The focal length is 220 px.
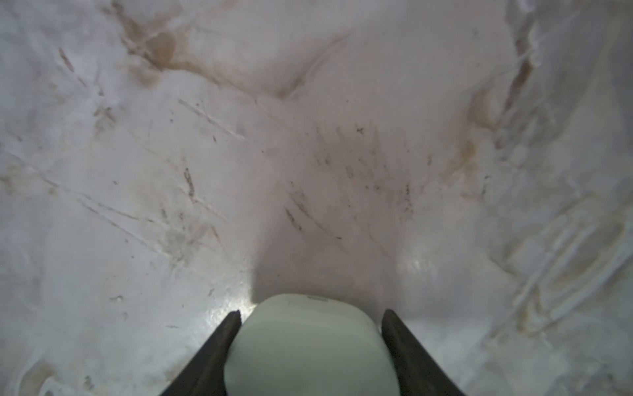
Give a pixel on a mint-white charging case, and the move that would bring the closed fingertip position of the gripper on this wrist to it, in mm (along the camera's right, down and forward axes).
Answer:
[309, 346], offset (-2, -6, -24)

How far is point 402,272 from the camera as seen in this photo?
0.319 feet

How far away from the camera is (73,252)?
10.9 cm

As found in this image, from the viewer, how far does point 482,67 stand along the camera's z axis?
0.081 meters

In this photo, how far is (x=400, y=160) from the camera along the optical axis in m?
0.089

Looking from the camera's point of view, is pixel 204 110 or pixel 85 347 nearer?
pixel 204 110

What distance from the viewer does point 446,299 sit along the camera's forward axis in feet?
0.322

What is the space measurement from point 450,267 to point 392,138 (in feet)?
0.190

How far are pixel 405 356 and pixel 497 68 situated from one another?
99 mm

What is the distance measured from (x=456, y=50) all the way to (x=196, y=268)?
0.137 metres

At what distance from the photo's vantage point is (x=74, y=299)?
0.114m

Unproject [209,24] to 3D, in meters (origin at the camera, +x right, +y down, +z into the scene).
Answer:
(-0.039, -0.062, 0.085)

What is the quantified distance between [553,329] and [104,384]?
8.97 inches

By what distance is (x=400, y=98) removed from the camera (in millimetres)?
84

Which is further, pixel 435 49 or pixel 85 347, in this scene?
pixel 85 347

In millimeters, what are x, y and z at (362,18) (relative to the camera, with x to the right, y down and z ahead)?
(18, -60, 81)

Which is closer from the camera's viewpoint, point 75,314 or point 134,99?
point 134,99

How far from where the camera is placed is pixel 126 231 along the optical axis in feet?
0.342
